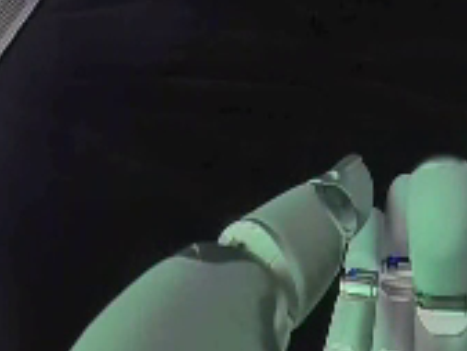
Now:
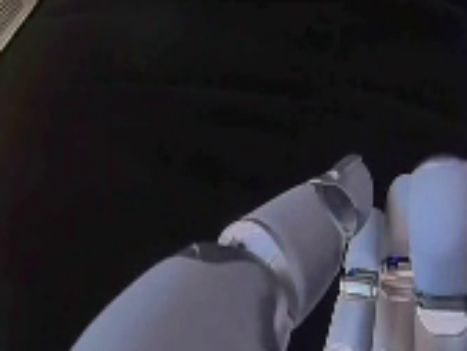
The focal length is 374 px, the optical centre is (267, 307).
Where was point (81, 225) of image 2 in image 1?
[88, 219]
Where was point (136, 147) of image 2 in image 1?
[142, 141]
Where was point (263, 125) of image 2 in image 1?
[269, 116]
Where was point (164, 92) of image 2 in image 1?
[169, 85]
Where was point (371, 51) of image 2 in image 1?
[376, 39]
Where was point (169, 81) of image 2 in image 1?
[174, 74]
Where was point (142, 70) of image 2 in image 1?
[146, 64]
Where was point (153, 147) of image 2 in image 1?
[159, 140]
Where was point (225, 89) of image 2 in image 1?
[230, 81]
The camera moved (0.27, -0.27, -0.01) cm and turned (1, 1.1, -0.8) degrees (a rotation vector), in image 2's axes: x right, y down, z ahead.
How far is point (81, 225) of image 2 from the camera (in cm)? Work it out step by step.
In image 1: (88, 219)
Lens distortion: too large to triangulate
Depth: about 78.2 cm
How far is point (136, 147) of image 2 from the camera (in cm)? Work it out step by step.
In image 1: (142, 141)
Lens distortion: too large to triangulate
Depth: about 81.9 cm
